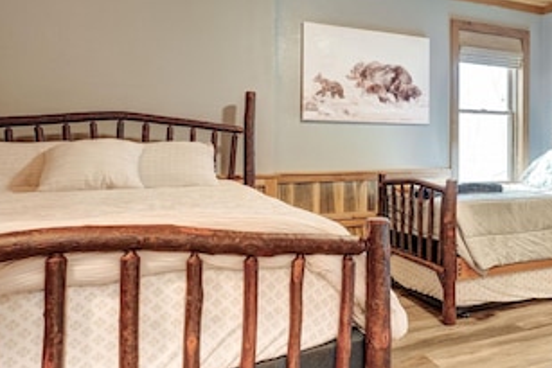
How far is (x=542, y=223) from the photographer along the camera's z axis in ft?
9.21

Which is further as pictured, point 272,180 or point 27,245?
point 272,180

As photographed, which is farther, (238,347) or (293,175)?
(293,175)

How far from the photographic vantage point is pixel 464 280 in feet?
9.03

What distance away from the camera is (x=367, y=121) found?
148 inches

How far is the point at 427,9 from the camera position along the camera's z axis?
3.86 metres

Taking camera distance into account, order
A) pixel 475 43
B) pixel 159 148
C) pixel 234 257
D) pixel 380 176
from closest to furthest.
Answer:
pixel 234 257, pixel 159 148, pixel 380 176, pixel 475 43

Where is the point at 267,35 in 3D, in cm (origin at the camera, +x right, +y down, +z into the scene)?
(-4, -105, 342)

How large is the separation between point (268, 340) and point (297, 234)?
0.84ft

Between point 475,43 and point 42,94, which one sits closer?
point 42,94

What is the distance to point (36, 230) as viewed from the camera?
99 cm

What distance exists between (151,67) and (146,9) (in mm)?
358

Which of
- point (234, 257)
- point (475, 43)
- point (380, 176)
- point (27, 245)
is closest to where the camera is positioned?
point (27, 245)

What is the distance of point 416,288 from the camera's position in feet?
10.2

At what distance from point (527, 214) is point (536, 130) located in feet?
6.13

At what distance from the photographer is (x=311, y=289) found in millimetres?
1238

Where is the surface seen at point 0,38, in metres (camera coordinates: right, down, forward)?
(-1.48, -0.83, 3.08)

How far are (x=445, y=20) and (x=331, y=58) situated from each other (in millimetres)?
1144

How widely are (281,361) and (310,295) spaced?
0.54 ft

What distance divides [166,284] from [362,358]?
0.54 meters

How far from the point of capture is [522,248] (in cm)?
274

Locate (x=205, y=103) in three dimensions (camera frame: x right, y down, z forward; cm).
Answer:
(-43, -55, 336)

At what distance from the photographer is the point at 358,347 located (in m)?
1.27
